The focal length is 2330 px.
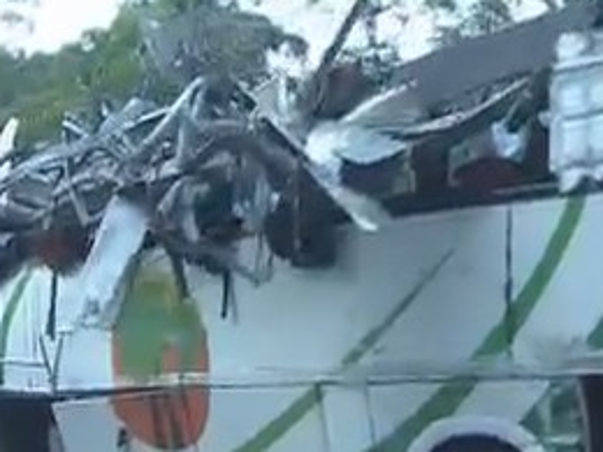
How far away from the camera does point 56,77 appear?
3808 centimetres

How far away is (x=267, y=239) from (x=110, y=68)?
1802 cm

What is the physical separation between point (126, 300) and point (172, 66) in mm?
1406

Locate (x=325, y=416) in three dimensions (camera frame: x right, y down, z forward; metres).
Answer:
(0.13, 0.98, 12.02)

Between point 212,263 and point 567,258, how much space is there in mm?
2548

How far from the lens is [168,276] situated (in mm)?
13071

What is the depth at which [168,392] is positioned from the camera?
13.2 meters

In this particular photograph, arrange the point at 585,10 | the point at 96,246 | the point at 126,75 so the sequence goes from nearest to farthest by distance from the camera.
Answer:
the point at 585,10, the point at 96,246, the point at 126,75

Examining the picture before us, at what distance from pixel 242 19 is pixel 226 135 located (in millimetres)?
5183

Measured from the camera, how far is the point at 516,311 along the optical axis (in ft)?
35.5

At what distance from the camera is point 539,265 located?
10717 mm

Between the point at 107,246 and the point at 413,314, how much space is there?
1847mm

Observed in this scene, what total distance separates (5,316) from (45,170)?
1183 millimetres

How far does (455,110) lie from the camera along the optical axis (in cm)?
1114

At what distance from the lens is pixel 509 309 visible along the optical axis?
1086 centimetres

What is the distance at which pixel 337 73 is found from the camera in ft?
37.8

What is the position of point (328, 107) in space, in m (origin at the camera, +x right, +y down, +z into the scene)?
(0.13, -0.58, 11.48)

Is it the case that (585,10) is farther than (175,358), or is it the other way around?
(175,358)

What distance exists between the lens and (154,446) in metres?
13.4

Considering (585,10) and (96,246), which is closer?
(585,10)

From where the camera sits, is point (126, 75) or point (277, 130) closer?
point (277, 130)

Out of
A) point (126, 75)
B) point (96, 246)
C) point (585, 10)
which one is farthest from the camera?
point (126, 75)

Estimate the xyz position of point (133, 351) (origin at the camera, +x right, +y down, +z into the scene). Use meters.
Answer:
(-0.97, 0.72, 13.46)
